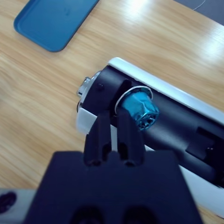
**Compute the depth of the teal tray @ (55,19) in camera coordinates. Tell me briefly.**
Its depth is about 39.6 centimeters.

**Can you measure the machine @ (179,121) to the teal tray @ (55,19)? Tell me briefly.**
About 43.7 centimeters apart.

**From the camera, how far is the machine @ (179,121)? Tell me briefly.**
The machine @ (179,121) sits about 12.6 centimeters away.

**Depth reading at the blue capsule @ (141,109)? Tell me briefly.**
Its depth is about 11.8 centimeters.

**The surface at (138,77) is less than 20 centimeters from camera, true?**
Yes

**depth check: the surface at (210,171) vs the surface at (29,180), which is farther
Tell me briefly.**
The surface at (29,180) is more distant.

